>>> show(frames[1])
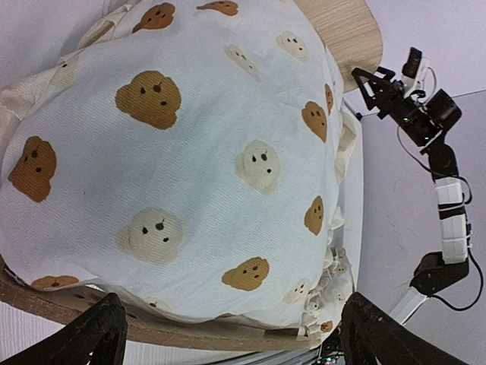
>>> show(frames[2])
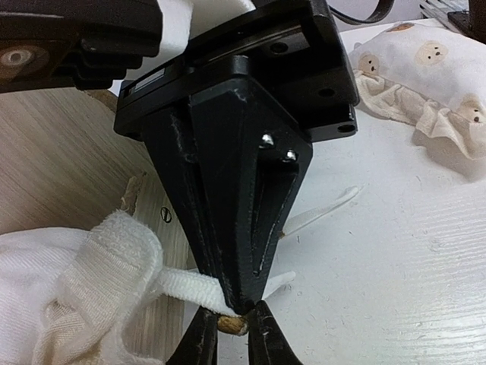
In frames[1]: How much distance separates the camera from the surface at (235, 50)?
0.183m
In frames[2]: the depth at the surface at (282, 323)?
0.167m
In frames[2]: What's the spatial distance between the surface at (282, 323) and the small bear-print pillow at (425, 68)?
0.258m
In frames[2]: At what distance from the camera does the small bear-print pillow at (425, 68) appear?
0.188m
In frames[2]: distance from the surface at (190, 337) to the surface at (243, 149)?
0.058m
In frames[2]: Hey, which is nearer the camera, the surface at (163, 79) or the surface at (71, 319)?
the surface at (71, 319)
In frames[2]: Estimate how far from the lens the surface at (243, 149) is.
0.075m
